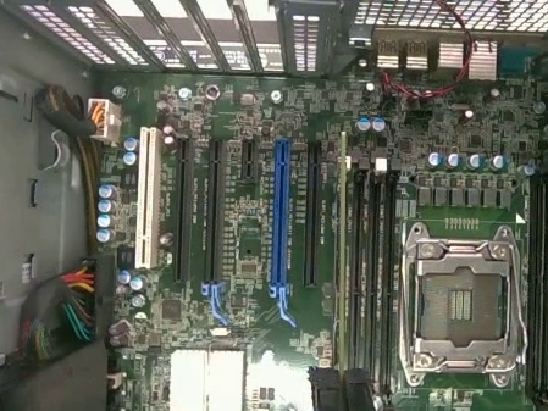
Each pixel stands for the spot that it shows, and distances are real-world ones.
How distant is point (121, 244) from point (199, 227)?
0.050m

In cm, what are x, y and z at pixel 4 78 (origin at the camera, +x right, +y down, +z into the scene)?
(-12.3, -5.8, 23.1)

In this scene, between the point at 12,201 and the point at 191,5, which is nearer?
the point at 191,5

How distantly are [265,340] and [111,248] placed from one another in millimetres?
114

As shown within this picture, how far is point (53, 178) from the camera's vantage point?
0.278 meters

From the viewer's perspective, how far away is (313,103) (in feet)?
1.018

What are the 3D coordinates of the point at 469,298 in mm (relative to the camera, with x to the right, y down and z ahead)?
(125, 59, 297)

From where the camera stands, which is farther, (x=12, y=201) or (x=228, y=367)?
(x=228, y=367)

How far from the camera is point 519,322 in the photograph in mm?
295

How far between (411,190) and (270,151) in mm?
95

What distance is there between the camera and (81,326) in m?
0.284

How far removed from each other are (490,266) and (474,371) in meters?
0.067

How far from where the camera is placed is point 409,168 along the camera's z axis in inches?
11.98

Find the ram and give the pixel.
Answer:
(344, 250)

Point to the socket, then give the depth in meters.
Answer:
(460, 304), 0.297 meters

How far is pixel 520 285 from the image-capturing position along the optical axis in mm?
296

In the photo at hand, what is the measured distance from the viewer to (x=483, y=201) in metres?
0.297

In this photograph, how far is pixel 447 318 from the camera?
297mm

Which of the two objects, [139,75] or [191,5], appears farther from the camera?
[139,75]
